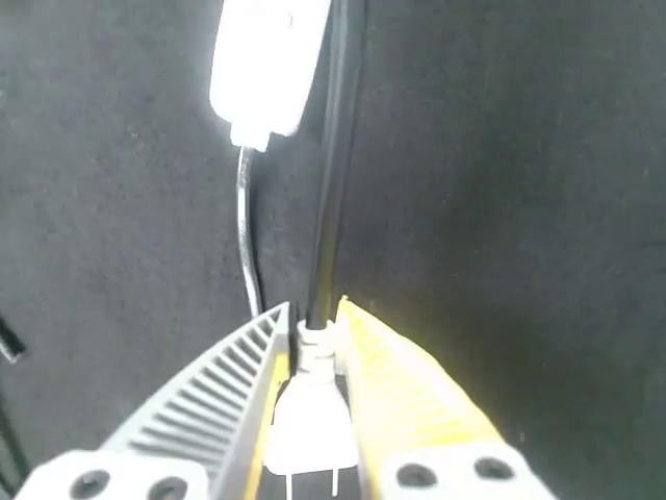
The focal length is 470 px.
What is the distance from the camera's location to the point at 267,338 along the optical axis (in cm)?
11.1

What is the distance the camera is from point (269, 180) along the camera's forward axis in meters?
0.169

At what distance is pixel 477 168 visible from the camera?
170 millimetres

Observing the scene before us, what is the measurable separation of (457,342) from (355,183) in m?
0.070

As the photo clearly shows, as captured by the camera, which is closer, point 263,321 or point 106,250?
point 263,321

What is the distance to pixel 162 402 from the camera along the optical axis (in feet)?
0.292

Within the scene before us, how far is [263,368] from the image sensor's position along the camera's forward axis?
0.101 metres

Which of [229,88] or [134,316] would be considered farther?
[134,316]

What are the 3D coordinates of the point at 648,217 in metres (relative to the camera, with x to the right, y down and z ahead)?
(0.119, -0.009, 0.172)

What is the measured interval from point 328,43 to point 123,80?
7.2 centimetres

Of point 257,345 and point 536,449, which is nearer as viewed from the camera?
point 257,345

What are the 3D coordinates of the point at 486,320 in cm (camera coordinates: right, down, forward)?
(6.1, 2.9, 17.6)

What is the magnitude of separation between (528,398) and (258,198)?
0.411ft

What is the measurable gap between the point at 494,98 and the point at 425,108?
25 mm

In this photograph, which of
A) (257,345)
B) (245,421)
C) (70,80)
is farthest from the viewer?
(70,80)

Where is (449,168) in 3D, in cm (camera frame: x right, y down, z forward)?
(4.6, -2.7, 16.9)

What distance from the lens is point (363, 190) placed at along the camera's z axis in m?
0.170

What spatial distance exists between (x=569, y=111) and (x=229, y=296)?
0.138 metres

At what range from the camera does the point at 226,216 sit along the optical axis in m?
0.171

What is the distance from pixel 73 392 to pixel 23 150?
89 millimetres

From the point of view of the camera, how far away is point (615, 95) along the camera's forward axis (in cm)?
16.7

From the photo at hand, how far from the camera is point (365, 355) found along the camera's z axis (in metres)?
0.110

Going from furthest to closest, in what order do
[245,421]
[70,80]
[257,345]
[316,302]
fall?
[70,80] → [316,302] → [257,345] → [245,421]
